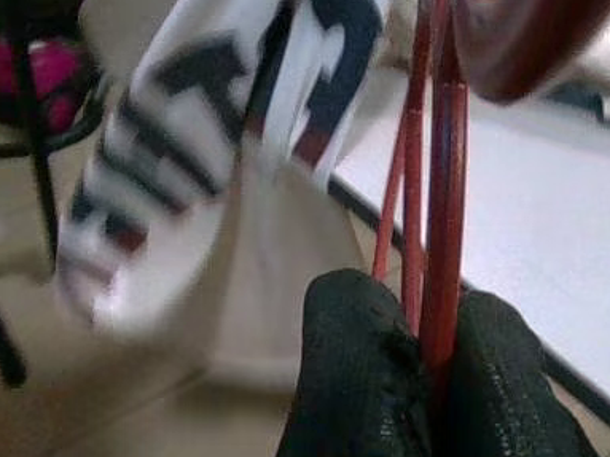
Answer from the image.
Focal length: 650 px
<question>i need the depth for the point at [515, 389]
A: 64mm
B: 28mm
C: 42mm
D: 18mm</question>
<answer>A: 64mm</answer>
<question>Tell me: the point at [360, 171] or the point at [424, 344], which is nearer the camera?
A: the point at [424, 344]
B: the point at [360, 171]</question>
<answer>A: the point at [424, 344]</answer>
<question>Give me the depth of the point at [561, 332].
A: 86mm
B: 162mm
C: 306mm
D: 579mm</question>
<answer>C: 306mm</answer>
